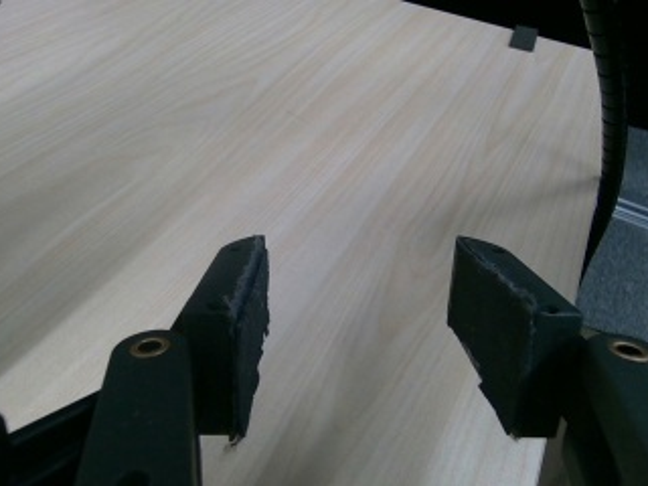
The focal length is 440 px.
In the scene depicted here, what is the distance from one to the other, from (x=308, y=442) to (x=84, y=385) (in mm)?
88

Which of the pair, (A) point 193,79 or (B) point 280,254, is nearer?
(B) point 280,254

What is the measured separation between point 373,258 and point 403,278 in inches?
0.70

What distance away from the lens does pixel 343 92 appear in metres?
0.314

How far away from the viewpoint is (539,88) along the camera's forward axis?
33.4cm

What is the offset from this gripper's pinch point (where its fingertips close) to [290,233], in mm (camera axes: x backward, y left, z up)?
(-109, 26, 12)

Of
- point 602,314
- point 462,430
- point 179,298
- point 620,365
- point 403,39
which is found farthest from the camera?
point 602,314

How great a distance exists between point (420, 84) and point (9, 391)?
0.305 metres

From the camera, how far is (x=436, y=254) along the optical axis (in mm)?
219

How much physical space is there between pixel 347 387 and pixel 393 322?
3.6cm

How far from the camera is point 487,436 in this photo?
161 millimetres

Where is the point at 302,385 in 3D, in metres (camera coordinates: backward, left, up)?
(-0.170, 0.008, -0.055)

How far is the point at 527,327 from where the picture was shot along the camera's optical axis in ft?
0.242

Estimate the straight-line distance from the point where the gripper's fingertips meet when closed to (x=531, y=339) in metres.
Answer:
0.049

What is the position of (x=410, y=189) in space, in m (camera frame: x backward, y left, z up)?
(-0.249, -0.049, 0.030)

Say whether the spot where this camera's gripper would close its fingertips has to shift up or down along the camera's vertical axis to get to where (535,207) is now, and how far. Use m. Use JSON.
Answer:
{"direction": "up", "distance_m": 0.027}

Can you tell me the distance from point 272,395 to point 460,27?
374 mm

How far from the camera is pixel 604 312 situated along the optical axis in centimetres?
95.1

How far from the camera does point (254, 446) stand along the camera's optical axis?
0.155 metres

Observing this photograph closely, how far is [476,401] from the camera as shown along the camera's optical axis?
0.169 m

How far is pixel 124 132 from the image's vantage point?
270 millimetres

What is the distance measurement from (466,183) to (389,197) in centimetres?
4.9

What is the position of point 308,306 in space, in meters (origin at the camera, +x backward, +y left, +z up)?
(-0.194, 0.007, -0.028)

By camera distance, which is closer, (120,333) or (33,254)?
(120,333)

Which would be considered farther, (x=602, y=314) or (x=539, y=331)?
(x=602, y=314)

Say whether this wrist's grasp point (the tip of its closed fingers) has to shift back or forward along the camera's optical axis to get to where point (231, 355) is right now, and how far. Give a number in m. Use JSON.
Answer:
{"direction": "back", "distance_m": 0.040}

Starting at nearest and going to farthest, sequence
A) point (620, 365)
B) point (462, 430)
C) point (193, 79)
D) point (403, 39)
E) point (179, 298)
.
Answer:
point (620, 365)
point (462, 430)
point (179, 298)
point (193, 79)
point (403, 39)
